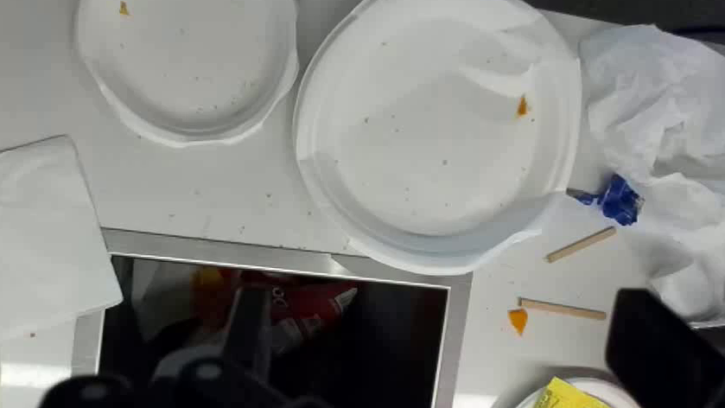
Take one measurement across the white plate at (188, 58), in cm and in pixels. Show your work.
True span ≈ 14.4 cm
Edge pixels: (77, 38), (295, 38)
Apparent span = 295 - 77 = 218 px
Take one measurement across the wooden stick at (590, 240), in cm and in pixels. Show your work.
True span ≈ 6.4 cm
Edge pixels: (546, 260), (615, 229)
Apparent span = √((615 - 546)² + (260 - 229)²) = 76 px
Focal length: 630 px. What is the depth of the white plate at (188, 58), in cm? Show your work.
Distance from the camera = focal length × true span / apparent span = 630 × 14.4 / 218 = 41.6 cm
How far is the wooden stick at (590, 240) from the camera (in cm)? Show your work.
Distance from the camera = focal length × true span / apparent span = 630 × 6.4 / 76 = 53.1 cm
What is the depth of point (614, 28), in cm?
48.6
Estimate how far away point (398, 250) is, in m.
0.456
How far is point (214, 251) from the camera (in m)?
0.454
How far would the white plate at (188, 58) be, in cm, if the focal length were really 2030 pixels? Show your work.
Distance from the camera = focal length × true span / apparent span = 2030 × 14.4 / 218 = 134.1 cm
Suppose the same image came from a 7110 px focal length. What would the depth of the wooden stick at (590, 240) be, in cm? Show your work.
Distance from the camera = focal length × true span / apparent span = 7110 × 6.4 / 76 = 598.7 cm
